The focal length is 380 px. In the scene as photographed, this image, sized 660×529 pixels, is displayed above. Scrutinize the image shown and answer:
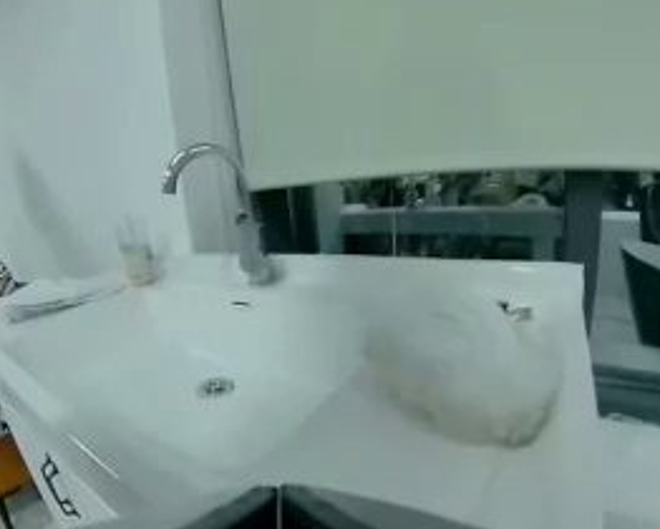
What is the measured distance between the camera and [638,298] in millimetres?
1193

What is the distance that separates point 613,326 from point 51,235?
2077mm

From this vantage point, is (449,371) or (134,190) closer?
(449,371)

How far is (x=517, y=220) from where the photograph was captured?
1199 millimetres

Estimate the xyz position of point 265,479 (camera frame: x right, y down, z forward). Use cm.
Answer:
(-4.0, 14.2, 22.4)

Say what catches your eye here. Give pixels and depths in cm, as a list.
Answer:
- basin (205,361): 66.7 cm
- faucet (253,250): 61.1 cm

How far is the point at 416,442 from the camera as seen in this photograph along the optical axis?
0.256 meters

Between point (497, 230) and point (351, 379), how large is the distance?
105.6 cm

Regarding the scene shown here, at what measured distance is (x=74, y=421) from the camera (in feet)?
0.820

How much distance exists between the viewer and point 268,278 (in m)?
0.665

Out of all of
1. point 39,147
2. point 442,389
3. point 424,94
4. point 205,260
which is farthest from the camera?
point 39,147

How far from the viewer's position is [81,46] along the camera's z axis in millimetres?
904

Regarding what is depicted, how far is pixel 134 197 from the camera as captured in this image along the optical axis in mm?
925

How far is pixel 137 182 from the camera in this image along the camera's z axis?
90.4 centimetres

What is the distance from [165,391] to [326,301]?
31.6cm

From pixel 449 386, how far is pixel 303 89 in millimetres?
737

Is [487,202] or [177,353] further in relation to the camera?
[487,202]

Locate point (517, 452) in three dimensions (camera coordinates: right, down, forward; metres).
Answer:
(0.127, 0.122, 0.225)
